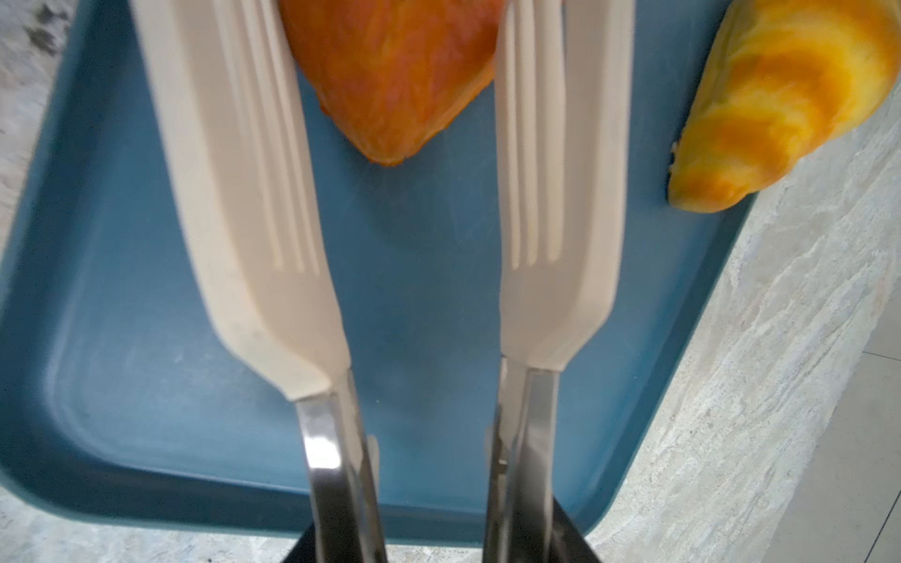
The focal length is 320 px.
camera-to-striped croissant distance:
0.126 m.
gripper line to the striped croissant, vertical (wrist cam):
Up by 0.109 m.
